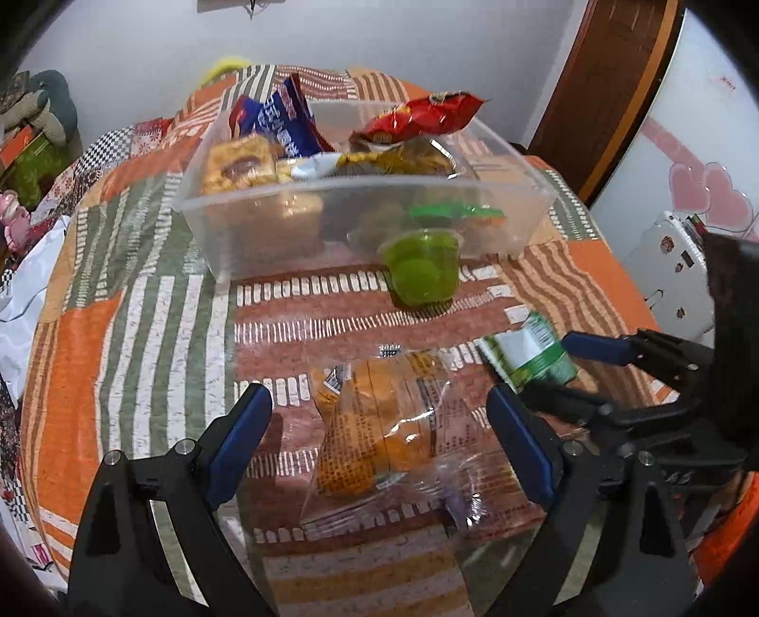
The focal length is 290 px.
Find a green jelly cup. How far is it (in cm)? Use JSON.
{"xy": [420, 260], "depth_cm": 17.6}
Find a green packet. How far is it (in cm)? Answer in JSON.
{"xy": [531, 352], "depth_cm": 14.6}
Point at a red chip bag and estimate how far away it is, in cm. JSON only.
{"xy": [444, 112], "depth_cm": 19.0}
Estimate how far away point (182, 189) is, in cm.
12.5
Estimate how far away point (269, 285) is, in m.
0.18
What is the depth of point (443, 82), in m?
1.36
